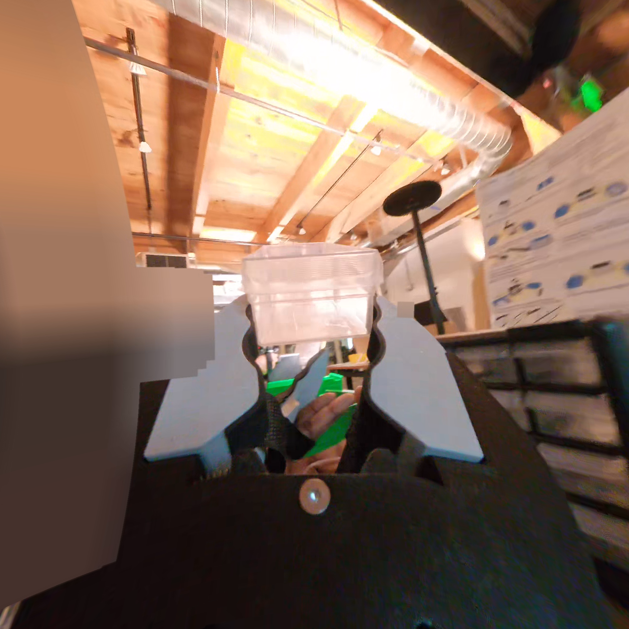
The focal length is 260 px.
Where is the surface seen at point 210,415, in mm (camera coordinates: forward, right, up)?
(69, -27, -26)

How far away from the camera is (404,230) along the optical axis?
418.1 cm

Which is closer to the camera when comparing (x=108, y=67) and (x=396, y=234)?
(x=108, y=67)

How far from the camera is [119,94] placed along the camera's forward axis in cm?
238.2

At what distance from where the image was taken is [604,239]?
458 millimetres

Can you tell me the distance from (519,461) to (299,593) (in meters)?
0.05

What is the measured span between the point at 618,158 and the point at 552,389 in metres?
0.51

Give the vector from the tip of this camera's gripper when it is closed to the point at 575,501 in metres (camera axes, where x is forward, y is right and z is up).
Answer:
(0.079, 0.221, -0.167)

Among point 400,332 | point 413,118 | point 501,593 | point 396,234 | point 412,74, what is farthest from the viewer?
point 396,234

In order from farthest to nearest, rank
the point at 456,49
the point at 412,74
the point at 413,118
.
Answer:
the point at 413,118 → the point at 412,74 → the point at 456,49

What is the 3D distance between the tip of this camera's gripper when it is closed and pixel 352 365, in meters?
2.51

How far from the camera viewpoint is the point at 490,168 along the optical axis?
2.92m

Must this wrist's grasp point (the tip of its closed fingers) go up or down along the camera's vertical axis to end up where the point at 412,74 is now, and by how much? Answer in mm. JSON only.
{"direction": "up", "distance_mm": 1717}

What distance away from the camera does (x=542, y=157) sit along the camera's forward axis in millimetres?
575

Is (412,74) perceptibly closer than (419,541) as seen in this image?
No

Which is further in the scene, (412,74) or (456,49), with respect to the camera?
(412,74)

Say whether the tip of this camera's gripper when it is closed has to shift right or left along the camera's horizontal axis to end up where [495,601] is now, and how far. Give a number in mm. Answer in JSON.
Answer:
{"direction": "right", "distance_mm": 27}

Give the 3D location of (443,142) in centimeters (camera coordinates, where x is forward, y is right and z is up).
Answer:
(310.7, 152.2, 201.9)

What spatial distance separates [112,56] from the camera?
6.905 ft

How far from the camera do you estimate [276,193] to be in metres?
4.13

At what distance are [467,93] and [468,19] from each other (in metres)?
1.43

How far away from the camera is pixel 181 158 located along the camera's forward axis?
10.444ft

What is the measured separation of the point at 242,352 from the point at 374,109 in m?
3.08

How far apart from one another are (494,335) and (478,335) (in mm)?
16

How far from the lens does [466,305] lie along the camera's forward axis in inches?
186.83

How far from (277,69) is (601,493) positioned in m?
3.21

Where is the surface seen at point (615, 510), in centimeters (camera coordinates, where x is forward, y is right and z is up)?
(20.3, 23.2, -15.1)
